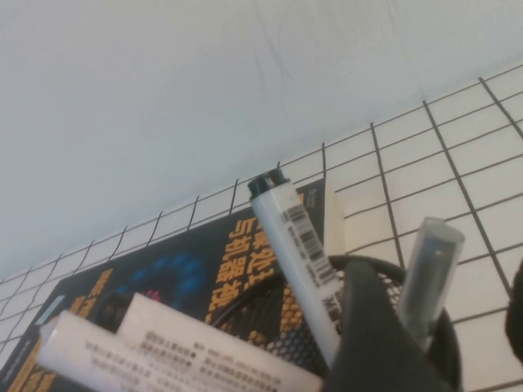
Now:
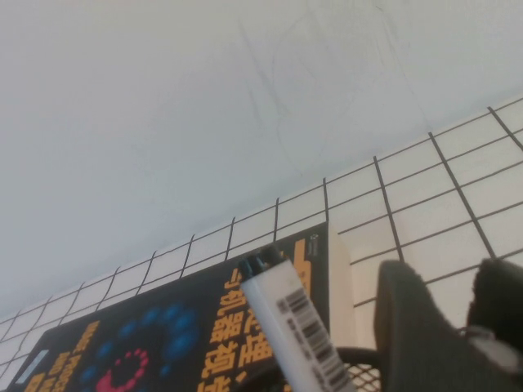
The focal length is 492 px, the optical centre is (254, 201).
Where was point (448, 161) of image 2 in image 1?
[438, 126]
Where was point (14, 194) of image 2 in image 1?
[29, 154]
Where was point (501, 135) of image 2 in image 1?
[488, 103]
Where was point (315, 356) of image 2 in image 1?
[309, 256]
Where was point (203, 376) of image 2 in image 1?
[210, 308]
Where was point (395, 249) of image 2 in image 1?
[385, 204]
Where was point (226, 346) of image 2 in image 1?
[231, 284]
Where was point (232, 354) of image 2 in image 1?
[236, 290]
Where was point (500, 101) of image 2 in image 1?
[490, 72]
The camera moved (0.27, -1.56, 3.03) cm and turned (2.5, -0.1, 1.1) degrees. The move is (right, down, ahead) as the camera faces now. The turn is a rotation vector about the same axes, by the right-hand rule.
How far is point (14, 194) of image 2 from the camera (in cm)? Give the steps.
Same point in image 1: (29, 154)
Lens distortion: small
Without the rotation = (29, 154) rotated by (-2.5, 0.1, -1.1) degrees = (30, 180)
Shift in x = 30 - 14 = 16 px
Pixels from centre = 30 - 254 = -224 px
Depth = (focal length × move right - pixels from centre × move ahead) / shift = (492 × 0.27 - (-224) × 3.03) / 16 = (132.84 - (-678.72)) / 16 = 811.56 / 16 = 50.7 cm
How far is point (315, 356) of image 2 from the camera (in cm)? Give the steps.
Same point in image 1: (309, 256)
Lens distortion: small
Without the rotation = (309, 256) rotated by (-2.5, 0.1, -1.1) degrees = (311, 277)
Shift in y = 277 - 356 = -79 px
Pixels from centre = 277 - 201 = 76 px
Depth = (focal length × move down - pixels from centre × move ahead) / shift = (492 × (-1.56) - 76 × 3.03) / (-79) = (-767.52 - 230.28) / (-79) = -997.8 / (-79) = 12.6 cm
